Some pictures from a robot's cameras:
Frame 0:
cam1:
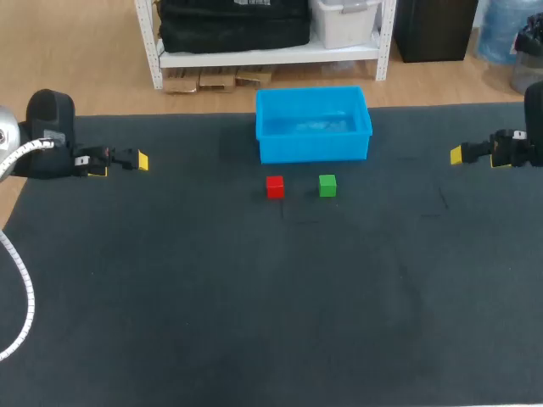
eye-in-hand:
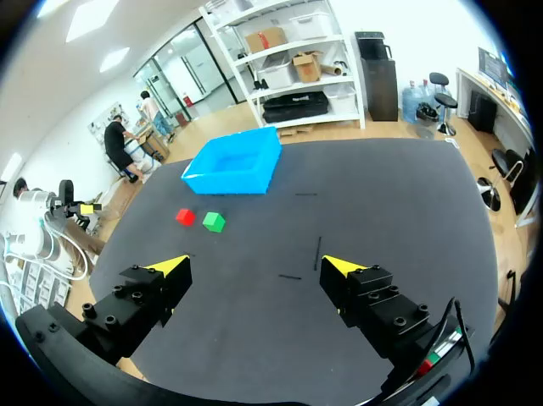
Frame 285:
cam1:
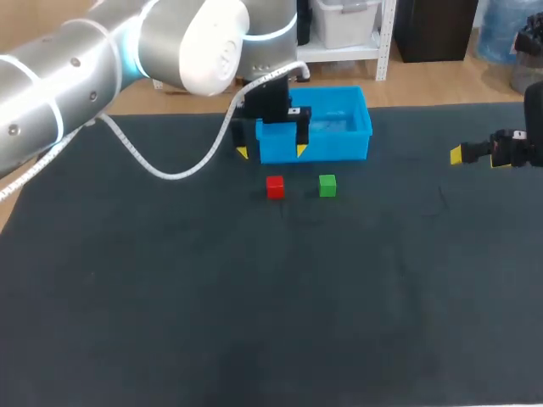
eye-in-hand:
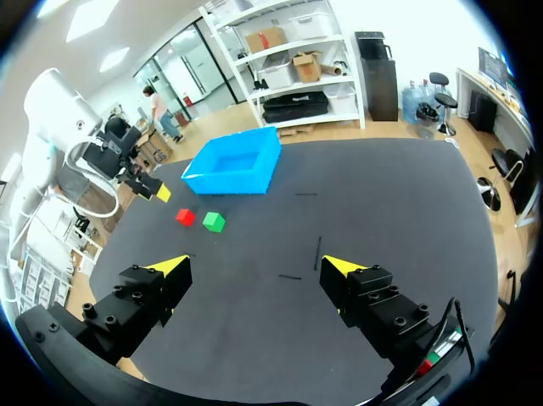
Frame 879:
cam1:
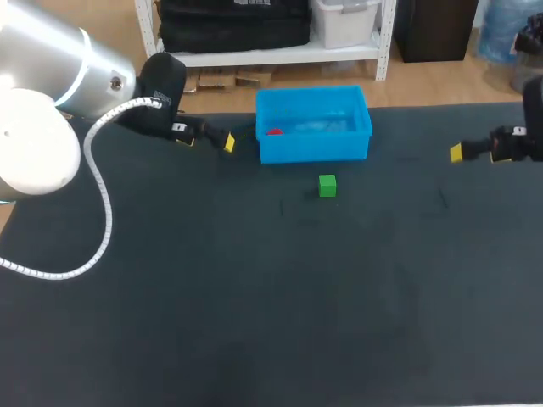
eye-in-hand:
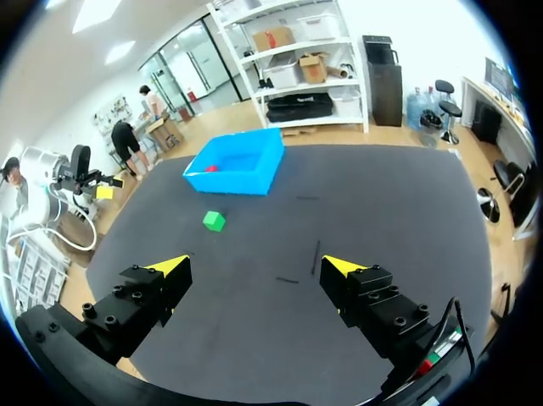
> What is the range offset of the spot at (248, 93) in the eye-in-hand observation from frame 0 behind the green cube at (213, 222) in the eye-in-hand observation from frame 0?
130.1 centimeters farther.
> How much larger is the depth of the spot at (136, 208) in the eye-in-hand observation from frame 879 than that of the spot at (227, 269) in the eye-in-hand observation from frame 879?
Approximately 26.4 centimeters.
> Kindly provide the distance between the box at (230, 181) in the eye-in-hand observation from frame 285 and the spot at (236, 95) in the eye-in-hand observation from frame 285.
My estimate is 366.6 centimeters.
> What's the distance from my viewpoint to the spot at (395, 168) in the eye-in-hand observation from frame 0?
Looks like 29.4 centimeters.
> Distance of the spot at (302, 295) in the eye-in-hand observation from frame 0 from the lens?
Approximately 22.6 centimeters.
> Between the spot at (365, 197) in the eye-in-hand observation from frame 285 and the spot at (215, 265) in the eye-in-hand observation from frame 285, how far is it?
That's roughly 30.4 centimeters.
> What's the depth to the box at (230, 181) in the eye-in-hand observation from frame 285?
I'd estimate 38.5 centimeters.
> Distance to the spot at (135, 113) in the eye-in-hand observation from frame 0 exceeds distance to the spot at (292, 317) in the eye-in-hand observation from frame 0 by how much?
Just about 317.5 centimeters.
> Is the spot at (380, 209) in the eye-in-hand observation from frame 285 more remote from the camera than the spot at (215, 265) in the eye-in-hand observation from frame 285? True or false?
False
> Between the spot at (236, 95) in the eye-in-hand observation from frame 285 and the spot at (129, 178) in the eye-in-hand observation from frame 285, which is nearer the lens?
Looks like the spot at (129, 178) in the eye-in-hand observation from frame 285.
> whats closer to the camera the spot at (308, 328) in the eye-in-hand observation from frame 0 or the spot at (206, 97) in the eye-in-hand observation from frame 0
Closer: the spot at (308, 328) in the eye-in-hand observation from frame 0
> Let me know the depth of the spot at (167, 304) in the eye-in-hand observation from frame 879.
Roughly 6.3 centimeters.
